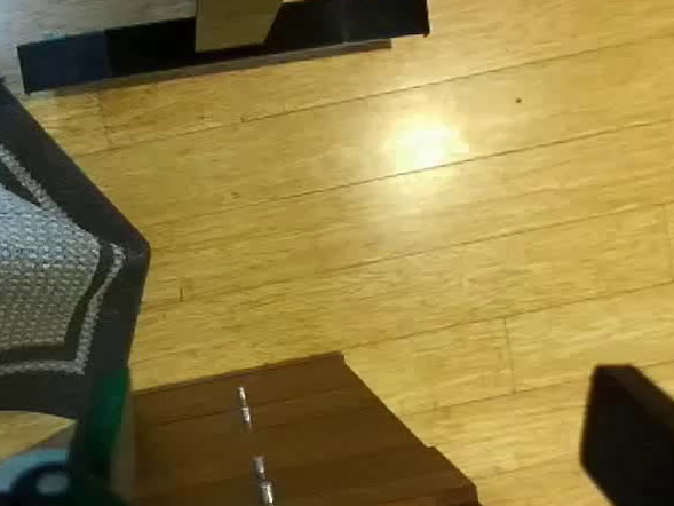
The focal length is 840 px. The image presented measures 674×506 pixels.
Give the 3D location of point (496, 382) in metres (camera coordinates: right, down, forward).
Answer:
(0.259, 0.219, 1.450)

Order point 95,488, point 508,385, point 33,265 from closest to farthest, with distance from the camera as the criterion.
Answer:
point 95,488, point 33,265, point 508,385

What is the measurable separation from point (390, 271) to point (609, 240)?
35.7 cm

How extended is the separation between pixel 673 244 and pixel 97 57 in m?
0.964

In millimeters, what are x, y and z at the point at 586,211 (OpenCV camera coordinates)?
(392, -64, 1444)

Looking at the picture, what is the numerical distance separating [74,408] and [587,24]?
3.306ft

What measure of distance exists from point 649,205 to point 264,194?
0.620 m

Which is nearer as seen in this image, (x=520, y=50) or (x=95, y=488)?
(x=95, y=488)

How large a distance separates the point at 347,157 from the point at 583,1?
43.2cm

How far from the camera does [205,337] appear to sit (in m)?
1.352

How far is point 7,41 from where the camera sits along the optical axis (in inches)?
48.50

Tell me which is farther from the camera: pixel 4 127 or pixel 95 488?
pixel 4 127

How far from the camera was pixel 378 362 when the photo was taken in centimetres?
140.8

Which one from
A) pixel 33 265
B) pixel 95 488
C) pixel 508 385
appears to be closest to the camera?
pixel 95 488

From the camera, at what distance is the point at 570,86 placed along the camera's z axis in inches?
55.93

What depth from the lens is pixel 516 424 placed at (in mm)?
1465

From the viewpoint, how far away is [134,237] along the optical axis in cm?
130.0

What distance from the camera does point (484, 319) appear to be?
143.4 cm

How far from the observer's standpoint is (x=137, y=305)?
1329 mm

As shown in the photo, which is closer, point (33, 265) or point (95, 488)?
point (95, 488)

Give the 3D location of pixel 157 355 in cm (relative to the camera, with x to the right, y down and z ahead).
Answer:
(-29.4, 16.8, 134.2)

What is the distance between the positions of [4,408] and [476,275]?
793 mm

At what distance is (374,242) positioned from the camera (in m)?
1.385
